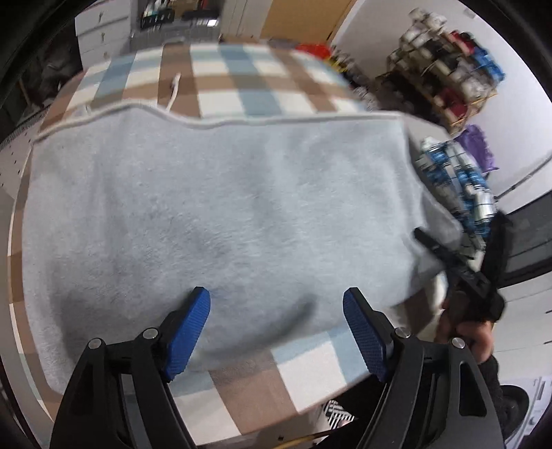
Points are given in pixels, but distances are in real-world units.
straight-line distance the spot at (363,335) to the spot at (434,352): 4 cm
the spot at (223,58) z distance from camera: 28 cm
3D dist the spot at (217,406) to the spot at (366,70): 193 cm
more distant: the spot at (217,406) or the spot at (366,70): The spot at (366,70)
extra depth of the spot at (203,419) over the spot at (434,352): 6 cm
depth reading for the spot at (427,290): 25 cm
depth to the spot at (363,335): 9 cm
